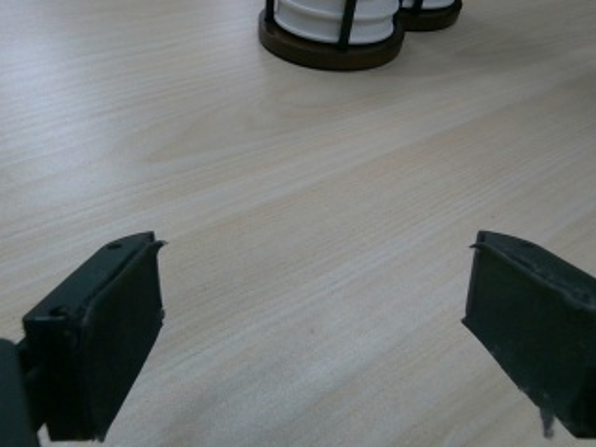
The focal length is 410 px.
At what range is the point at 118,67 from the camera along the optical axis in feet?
0.821

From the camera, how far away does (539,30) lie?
34.9 cm

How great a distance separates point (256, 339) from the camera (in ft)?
0.442

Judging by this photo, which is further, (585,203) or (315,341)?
(585,203)

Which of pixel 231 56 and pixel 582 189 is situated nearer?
pixel 582 189

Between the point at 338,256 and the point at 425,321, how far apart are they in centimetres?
4.0

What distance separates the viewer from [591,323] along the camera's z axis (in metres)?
0.064

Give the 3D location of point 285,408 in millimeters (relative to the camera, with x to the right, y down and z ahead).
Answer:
(-4, 55, 120)

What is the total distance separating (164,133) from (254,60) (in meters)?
0.098

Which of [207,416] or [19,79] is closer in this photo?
[207,416]

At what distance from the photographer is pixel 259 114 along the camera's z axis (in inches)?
8.95

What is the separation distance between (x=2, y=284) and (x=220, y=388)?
0.088 m

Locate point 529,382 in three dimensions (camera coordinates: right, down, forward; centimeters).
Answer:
(4.4, 3.0, 7.8)

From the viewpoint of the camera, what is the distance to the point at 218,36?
0.961 ft

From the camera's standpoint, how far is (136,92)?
0.233 m

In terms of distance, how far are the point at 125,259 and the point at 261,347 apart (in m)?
0.071

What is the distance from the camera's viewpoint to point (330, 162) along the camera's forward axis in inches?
7.97

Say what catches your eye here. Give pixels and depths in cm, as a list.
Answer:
- holder [326,49]: 26.3 cm
